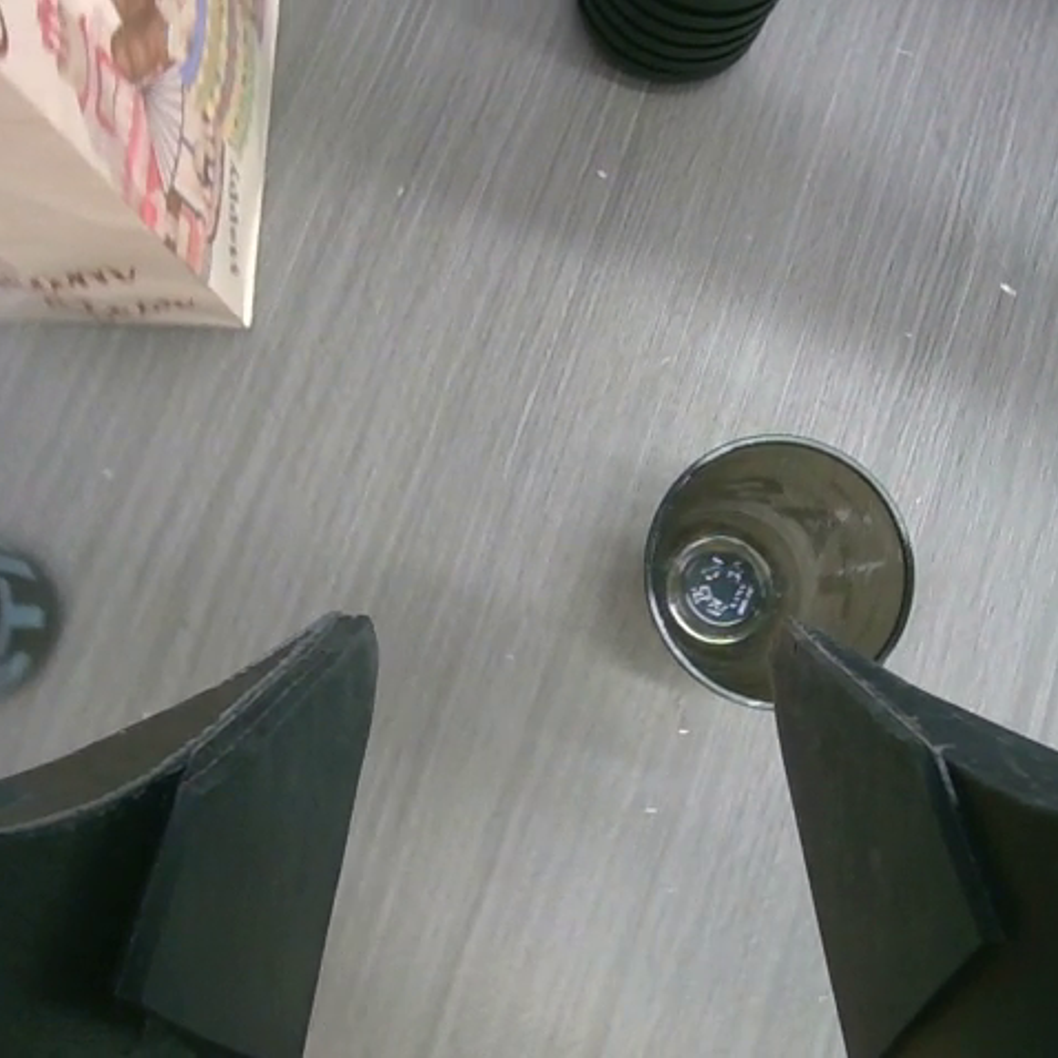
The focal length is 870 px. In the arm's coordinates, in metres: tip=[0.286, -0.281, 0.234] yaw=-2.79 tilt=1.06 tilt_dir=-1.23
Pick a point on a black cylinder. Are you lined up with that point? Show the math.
Black cylinder: at (660, 38)
Spot straight below the gripper: (565, 669)
Error right in the image: about 0.039 m
Error up in the image: about 0.260 m
Image right, in the arm's axes = (cos(yaw), sin(yaw)) = (cos(-2.79), sin(-2.79)) = (-0.939, -0.344)
Image up, in the arm's axes = (-sin(yaw), cos(yaw)) = (0.344, -0.939)
Move = error right * image right + error up * image up = 0.039 * (-0.939, -0.344) + 0.260 * (0.344, -0.939) = (0.053, -0.258) m
Target = tip + move = (0.286, -0.281) + (0.053, -0.258) = (0.339, -0.539) m
Distance to move = sqrt(0.053^2 + (-0.258)^2) = 0.263 m
Lined up (within 0.02 m)? 0.263 >= 0.02, so no
